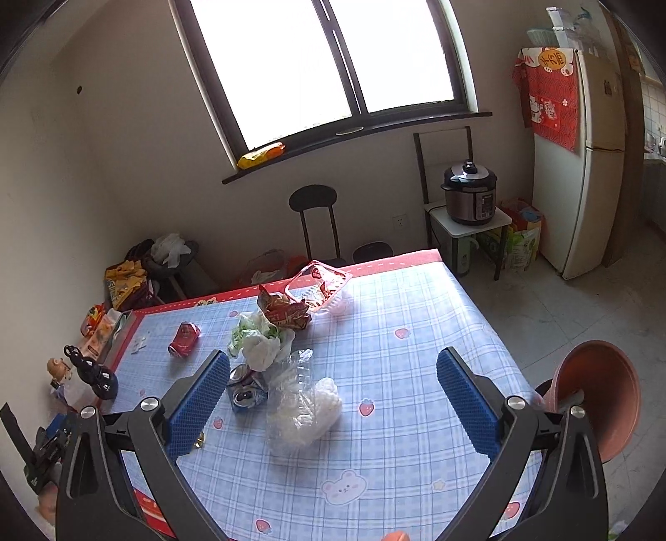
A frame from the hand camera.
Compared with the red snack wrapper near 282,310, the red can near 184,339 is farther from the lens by 0.13 m.
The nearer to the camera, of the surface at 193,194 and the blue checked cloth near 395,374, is the blue checked cloth near 395,374.
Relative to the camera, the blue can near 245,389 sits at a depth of 0.43 m.
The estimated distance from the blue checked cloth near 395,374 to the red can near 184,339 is 0.53 m.
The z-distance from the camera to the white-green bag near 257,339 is 0.43 m.
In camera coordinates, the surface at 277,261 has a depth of 1.48 m.
